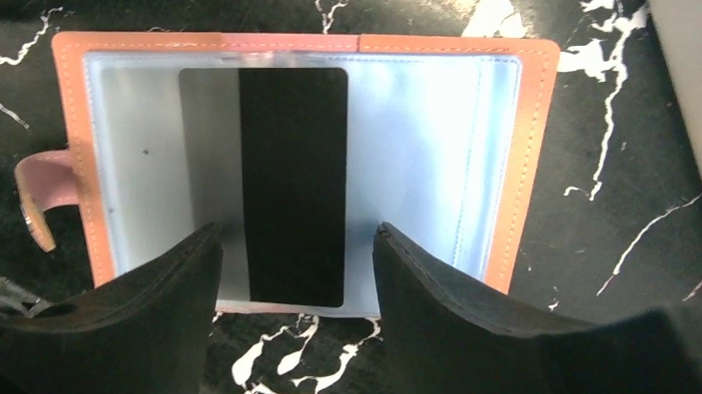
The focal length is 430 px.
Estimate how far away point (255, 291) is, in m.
0.17
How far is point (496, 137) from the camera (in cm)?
14.1
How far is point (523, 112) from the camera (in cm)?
13.8
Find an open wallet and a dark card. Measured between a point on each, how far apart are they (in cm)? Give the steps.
Open wallet: pixel (531, 132), depth ≈ 14.0 cm
Dark card: pixel (292, 182), depth ≈ 15.2 cm
Gap in the image plane ≈ 8.0 cm
Depth gap = 15.2 - 14.0 = 1.2 cm
Total distance = sqrt(gap in the image plane^2 + depth gap^2) = sqrt(8.0^2 + 1.2^2) = 8.1 cm
